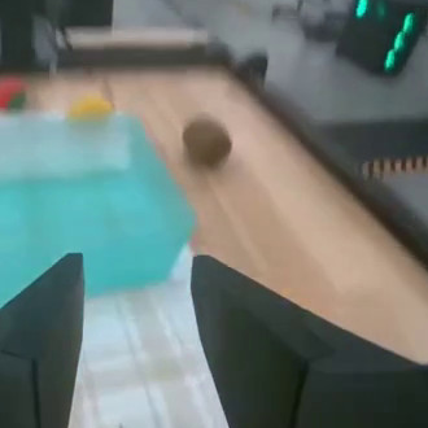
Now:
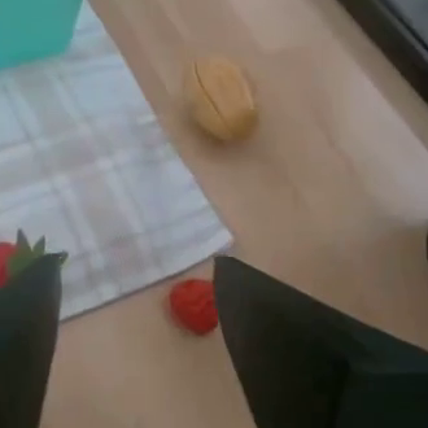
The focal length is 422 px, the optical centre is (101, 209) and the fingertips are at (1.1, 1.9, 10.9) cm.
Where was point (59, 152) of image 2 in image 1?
[154, 367]
